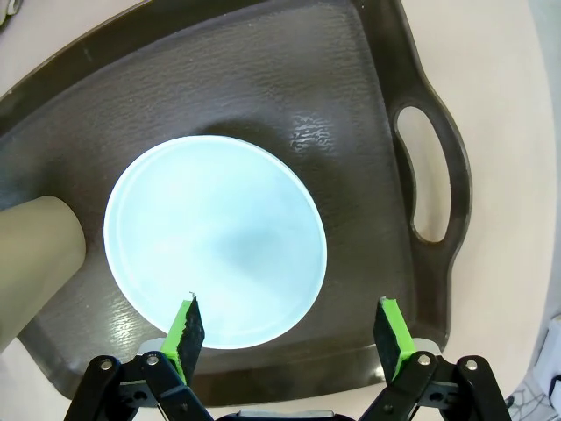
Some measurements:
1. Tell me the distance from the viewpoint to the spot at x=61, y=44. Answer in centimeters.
Around 16.0 centimeters.
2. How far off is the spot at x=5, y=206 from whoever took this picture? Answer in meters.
Around 0.203 meters.
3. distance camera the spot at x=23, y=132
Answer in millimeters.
Around 182 millimeters.
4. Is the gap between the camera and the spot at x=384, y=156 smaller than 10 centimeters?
No.
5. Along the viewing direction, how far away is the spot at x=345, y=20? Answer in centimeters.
Around 15.5 centimeters.
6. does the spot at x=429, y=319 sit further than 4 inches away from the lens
Yes.
